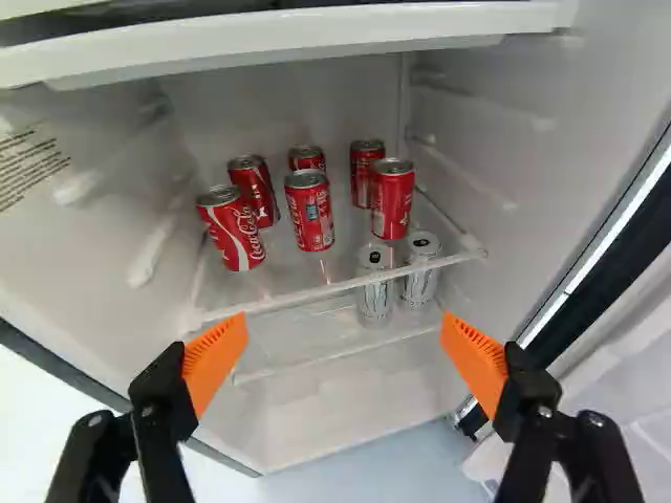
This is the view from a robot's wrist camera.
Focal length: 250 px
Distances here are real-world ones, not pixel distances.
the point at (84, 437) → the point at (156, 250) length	0.211 metres
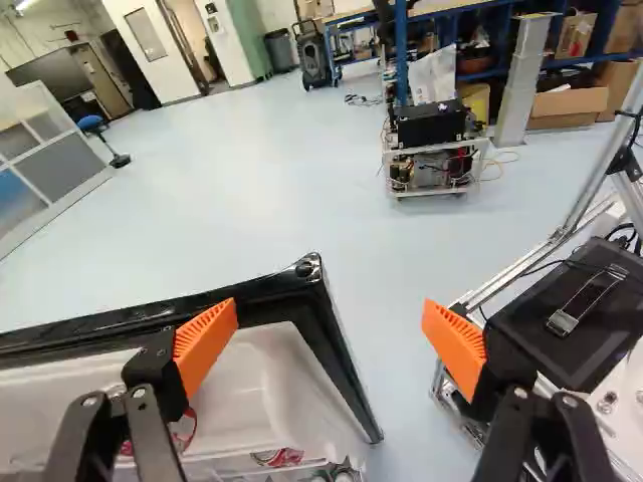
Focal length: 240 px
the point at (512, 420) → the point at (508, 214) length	1.498 metres
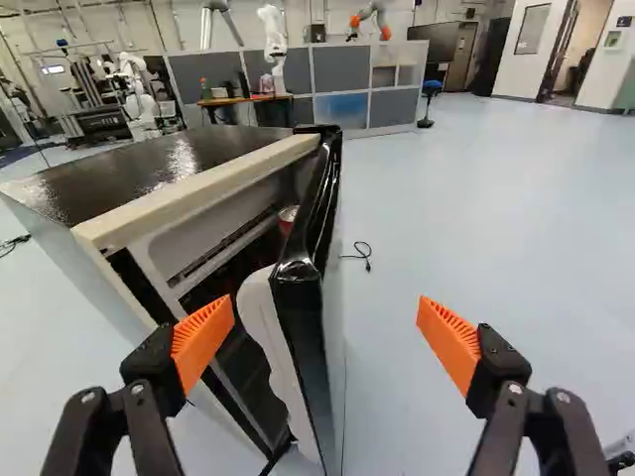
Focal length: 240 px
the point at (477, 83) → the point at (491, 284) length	7.936 metres
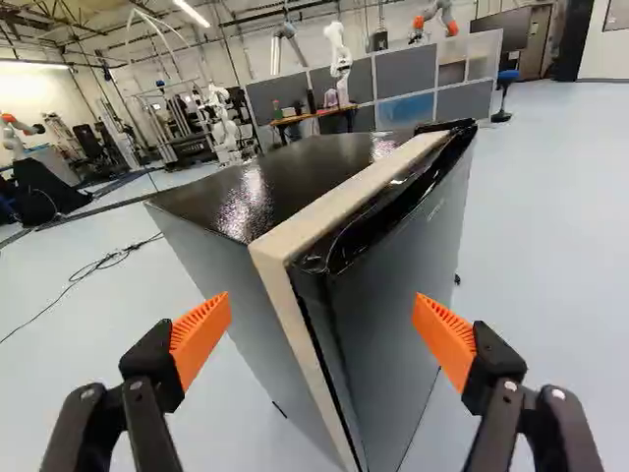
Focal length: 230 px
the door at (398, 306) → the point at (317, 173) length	0.226 metres
